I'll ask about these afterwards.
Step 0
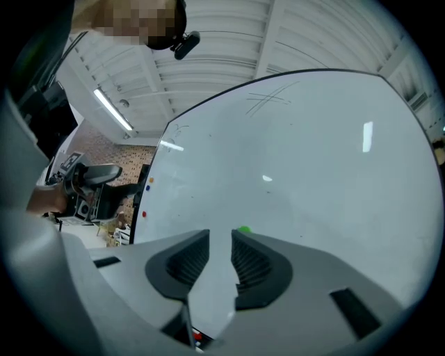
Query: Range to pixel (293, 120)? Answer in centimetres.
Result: around 20.7 cm
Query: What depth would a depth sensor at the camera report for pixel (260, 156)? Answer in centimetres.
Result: around 22.2 cm
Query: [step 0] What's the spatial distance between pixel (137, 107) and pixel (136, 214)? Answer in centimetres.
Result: around 244.4 cm
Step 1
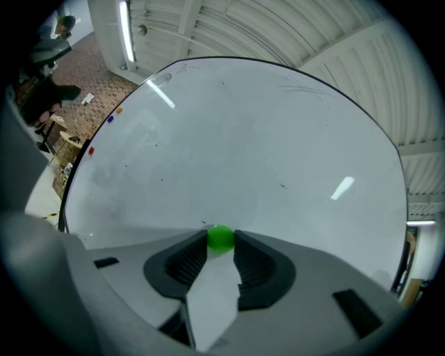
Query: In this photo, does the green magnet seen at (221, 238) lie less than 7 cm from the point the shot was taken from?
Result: no
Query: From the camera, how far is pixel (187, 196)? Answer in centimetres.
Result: around 12.3 cm
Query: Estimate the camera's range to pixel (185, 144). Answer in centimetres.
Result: around 14.8 cm
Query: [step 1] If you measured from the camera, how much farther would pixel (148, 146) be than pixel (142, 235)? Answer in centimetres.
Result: around 4.7 cm
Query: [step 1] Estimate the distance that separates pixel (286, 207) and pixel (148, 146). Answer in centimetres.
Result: around 22.5 cm
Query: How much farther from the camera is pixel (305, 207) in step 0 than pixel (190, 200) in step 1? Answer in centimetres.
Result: 2.8 cm
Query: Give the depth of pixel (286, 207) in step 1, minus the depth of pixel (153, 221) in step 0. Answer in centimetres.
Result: -23.9 cm
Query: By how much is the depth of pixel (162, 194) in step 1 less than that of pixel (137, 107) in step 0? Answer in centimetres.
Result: 148.9 cm
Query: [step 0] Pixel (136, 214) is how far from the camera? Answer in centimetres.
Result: around 44.3 cm
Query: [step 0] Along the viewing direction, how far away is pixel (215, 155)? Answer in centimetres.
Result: around 29.2 cm
